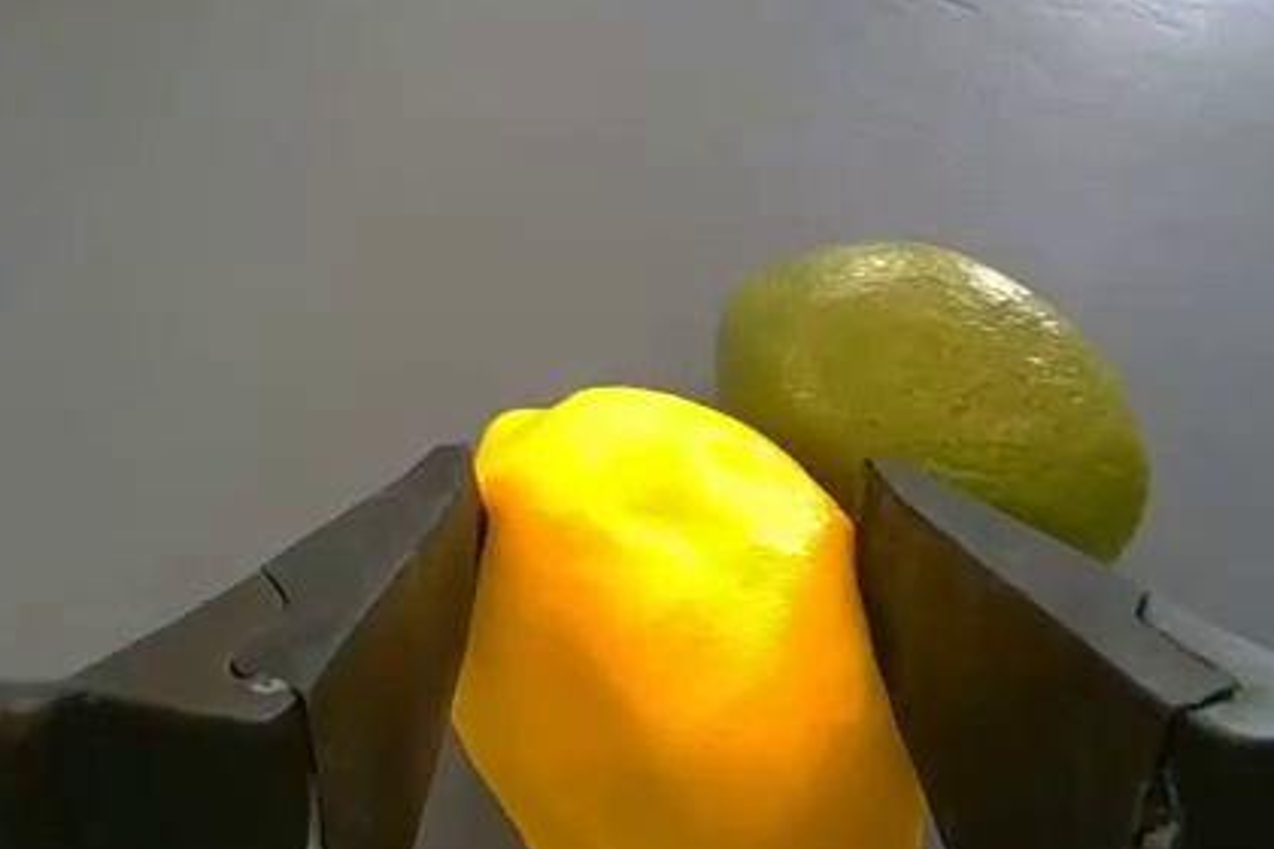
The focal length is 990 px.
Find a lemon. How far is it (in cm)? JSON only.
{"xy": [896, 356], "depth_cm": 11.9}
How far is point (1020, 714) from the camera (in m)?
0.069
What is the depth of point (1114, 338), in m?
0.167
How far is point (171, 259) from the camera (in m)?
0.155
